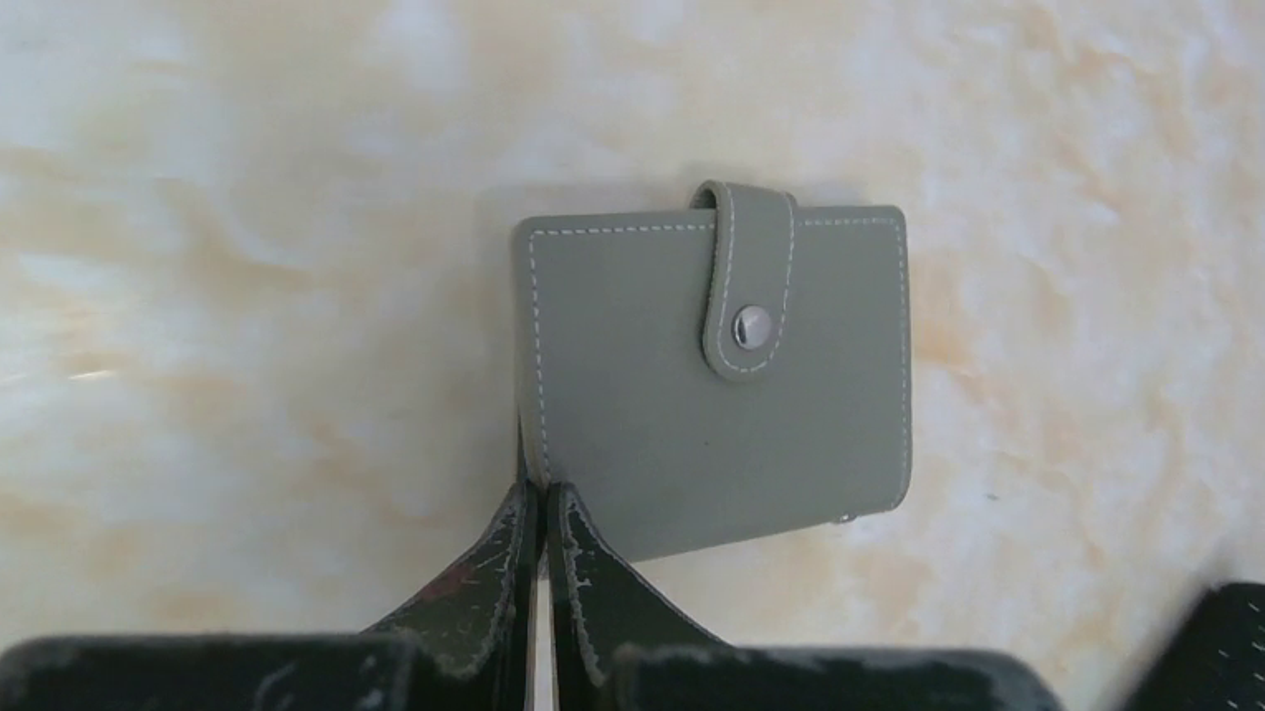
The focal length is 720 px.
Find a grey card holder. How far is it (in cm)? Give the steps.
Pixel: (711, 314)
Edges: (707, 184), (719, 542)
Apparent size = √((719 - 707)² + (542 - 184)²) = 358 px
Actual size ≈ 8.1 cm
Distance = focal length × actual size / apparent size = 720 × 8.1 / 358 = 16.3 cm
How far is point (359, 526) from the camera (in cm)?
14.6
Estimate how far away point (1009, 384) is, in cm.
22.4
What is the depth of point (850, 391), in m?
0.168
